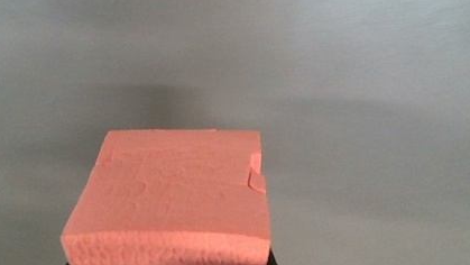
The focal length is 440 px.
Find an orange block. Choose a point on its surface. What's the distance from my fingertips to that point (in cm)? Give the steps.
Where the fingertips would meet: at (177, 246), depth: about 16.4 cm
Orange block: at (166, 235), depth: about 12.5 cm
Forward = object depth - fingertip depth = 12.5 - 16.4 = -3.9 cm
Right of the fingertips: about 0.0 cm
Down from the fingertips: about -1.8 cm
Total distance = sqrt(forward^2 + right^2 + down^2) = sqrt((-3.9)^2 + 0.0^2 + (-1.8)^2) = 4.3 cm
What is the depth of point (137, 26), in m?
0.27
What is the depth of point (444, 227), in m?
0.27
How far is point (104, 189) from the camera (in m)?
0.14
